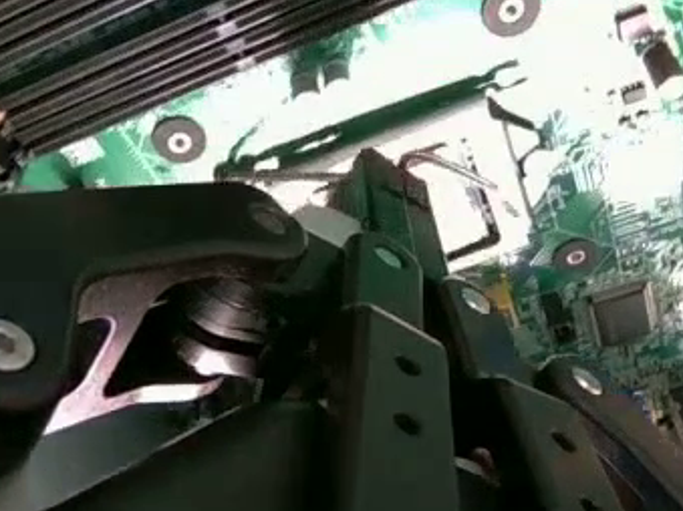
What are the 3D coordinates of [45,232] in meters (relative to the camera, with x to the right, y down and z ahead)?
(-0.034, -0.003, 0.091)

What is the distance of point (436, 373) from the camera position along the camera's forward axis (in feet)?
0.317

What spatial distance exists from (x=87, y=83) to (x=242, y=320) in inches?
2.83

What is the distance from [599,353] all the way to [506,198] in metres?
0.072

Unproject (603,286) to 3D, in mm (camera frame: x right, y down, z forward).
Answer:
(71, 9, 218)

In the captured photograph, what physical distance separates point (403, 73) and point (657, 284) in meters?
0.099

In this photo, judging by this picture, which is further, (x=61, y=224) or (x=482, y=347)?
(x=482, y=347)

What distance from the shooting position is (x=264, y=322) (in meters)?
0.116

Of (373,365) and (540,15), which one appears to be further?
(540,15)

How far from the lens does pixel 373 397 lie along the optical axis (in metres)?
0.085

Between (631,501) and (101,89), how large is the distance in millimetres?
122

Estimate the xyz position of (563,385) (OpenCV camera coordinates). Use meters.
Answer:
(0.033, 0.020, 0.120)

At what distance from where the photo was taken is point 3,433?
7.1cm

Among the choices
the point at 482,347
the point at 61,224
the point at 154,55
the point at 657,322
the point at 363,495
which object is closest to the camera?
the point at 363,495

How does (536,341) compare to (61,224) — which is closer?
(61,224)

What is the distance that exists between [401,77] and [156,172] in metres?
0.059

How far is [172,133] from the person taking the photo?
0.174 m

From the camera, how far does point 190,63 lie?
0.158 m

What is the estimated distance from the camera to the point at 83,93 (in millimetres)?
161

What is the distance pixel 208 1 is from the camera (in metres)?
0.152

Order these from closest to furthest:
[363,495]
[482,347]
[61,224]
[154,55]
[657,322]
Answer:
1. [363,495]
2. [61,224]
3. [482,347]
4. [154,55]
5. [657,322]

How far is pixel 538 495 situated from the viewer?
86 mm

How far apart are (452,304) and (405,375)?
0.118ft
